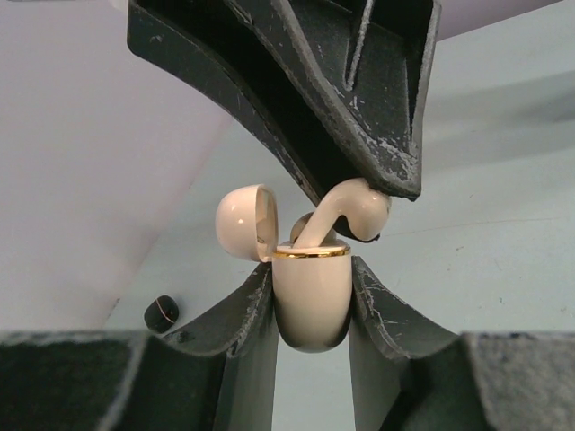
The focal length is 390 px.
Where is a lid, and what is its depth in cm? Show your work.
Location: (246, 215)
Edge pixels: (247, 187), (247, 259)
Apparent size = 259 - 187 = 72 px
Physical size ≈ 2.0 cm
Depth = focal length × physical size / apparent size = 390 × 2.0 / 72 = 10.8 cm
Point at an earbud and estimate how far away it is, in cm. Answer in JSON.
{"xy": [351, 201], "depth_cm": 10.2}
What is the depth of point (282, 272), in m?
0.10
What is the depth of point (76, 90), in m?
0.61
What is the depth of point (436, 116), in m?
0.55
